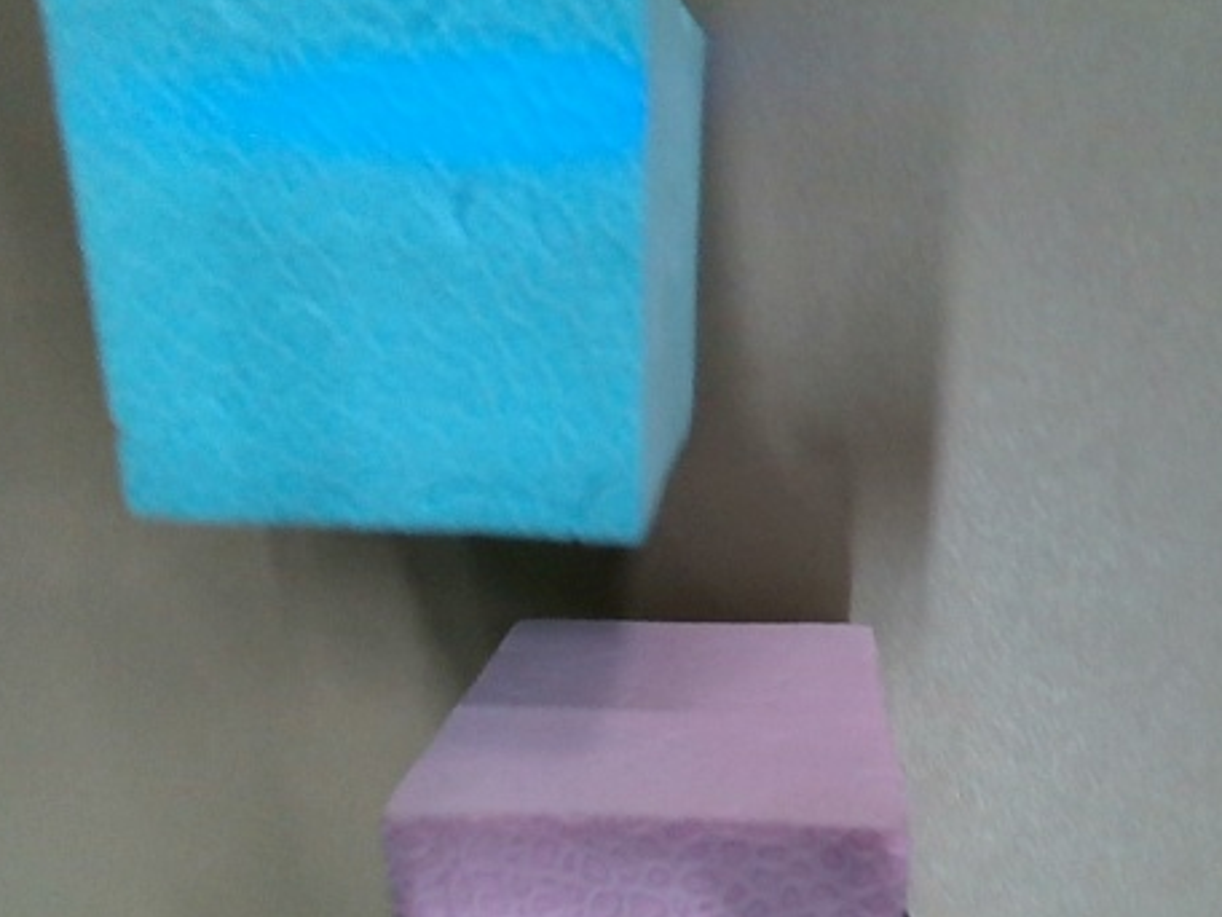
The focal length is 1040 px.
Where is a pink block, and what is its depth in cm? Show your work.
Pixel: (647, 832)
Opposite edges: (395, 900), (904, 900)
Apparent span = 904 − 395 = 509 px
True span ≈ 5.6 cm
Distance from the camera = focal length × true span / apparent span = 1040 × 5.6 / 509 = 11.4 cm
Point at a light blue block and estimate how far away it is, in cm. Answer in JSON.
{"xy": [387, 175], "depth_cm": 10.5}
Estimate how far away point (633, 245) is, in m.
0.11
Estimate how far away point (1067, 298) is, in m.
0.17
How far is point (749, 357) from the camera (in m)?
0.17
